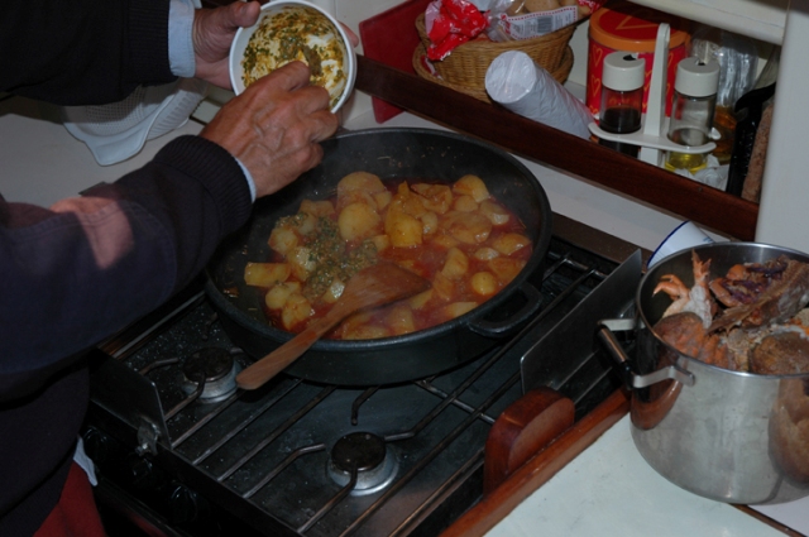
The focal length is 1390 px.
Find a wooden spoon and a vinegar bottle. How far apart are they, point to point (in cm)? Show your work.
Wooden spoon: at (348, 303), depth ~ 155.2 cm
Vinegar bottle: at (693, 111), depth ~ 175.1 cm
Gap across the image ~ 48.6 cm
Depth gap = 175.1 - 155.2 = 19.9 cm
Total distance = sqrt(gap across the image**2 + depth gap**2) = sqrt(48.6**2 + 19.9**2) = 52.5 cm
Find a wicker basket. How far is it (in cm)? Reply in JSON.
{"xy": [482, 85], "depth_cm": 190.7}
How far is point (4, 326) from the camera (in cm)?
124.2
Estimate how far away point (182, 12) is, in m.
1.77
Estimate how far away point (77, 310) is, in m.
1.27
